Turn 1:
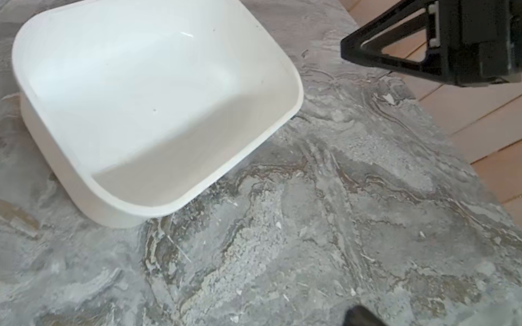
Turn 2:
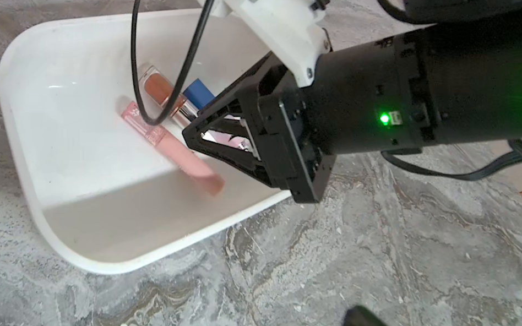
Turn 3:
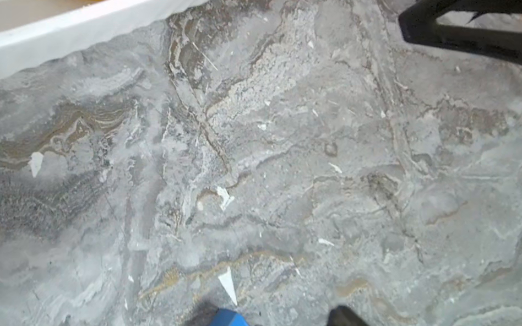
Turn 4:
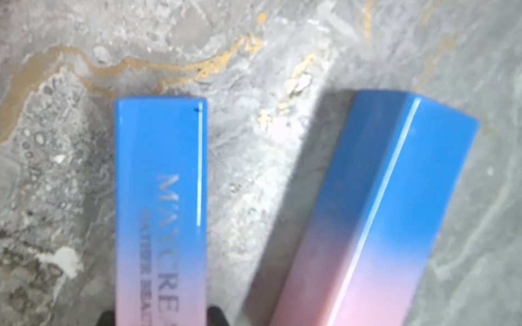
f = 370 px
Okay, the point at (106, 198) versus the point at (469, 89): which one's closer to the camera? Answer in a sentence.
Comparing the point at (106, 198) and the point at (469, 89), the smaller distance from the camera belongs to the point at (106, 198).
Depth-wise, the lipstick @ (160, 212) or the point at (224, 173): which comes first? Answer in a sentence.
Comparing the lipstick @ (160, 212) with the point at (224, 173), the nearer to the camera is the lipstick @ (160, 212).
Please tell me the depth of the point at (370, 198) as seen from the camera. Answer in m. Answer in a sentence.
The camera is separated from the point at (370, 198) by 0.089 meters.
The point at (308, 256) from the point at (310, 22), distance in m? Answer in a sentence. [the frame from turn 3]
The point at (308, 256) and the point at (310, 22) are 0.179 meters apart.
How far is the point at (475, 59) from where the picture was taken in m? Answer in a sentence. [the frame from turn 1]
The distance between the lens and the point at (475, 59) is 0.259 meters.
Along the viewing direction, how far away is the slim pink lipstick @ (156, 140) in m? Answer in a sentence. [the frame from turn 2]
Looking through the camera, the slim pink lipstick @ (156, 140) is about 0.283 meters away.
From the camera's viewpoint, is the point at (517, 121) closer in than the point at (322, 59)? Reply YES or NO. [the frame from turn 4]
NO
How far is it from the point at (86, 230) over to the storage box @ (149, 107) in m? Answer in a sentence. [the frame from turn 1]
As the crow flies, the point at (86, 230) to the storage box @ (149, 107) is 0.119 meters.
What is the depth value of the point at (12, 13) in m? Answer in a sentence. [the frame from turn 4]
From where the picture was taken, the point at (12, 13) is about 0.071 meters away.
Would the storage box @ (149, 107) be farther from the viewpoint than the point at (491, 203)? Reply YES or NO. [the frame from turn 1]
NO
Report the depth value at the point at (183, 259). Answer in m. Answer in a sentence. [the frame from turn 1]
The point at (183, 259) is at a depth of 0.291 meters.
